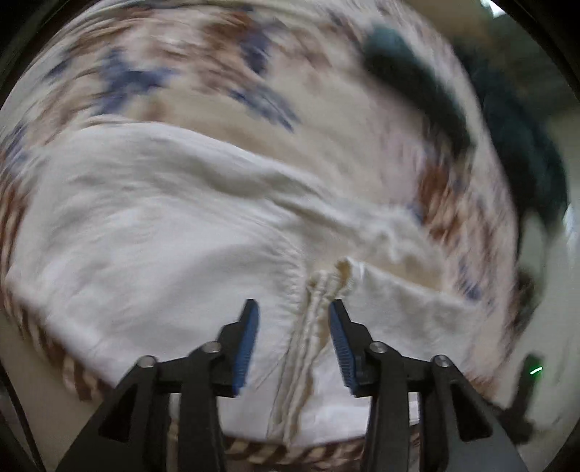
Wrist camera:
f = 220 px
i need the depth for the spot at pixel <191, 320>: Around 165 mm.
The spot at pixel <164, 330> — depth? It's roughly 155 mm from the lens.
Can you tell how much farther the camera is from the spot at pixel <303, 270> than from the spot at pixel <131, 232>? by 58 mm
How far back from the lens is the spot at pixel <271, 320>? About 189 mm from the camera.
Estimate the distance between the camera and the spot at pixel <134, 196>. It's 159 mm away.
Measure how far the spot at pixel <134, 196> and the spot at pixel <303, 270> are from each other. Around 175 mm, point to point.
